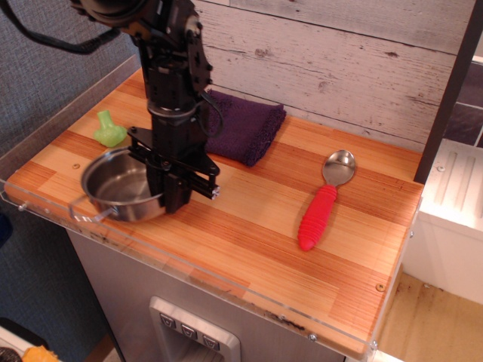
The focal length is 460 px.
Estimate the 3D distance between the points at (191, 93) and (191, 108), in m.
0.01
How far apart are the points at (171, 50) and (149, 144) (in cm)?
8.4
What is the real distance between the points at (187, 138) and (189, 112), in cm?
3.1
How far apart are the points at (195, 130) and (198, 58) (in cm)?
6.9
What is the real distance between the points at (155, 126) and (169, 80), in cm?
4.9
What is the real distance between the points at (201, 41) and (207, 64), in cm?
2.9
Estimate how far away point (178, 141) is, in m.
0.39
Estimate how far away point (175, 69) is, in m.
0.35
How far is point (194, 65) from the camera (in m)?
0.35
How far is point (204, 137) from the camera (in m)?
0.42
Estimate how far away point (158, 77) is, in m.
0.35
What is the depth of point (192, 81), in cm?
35.3
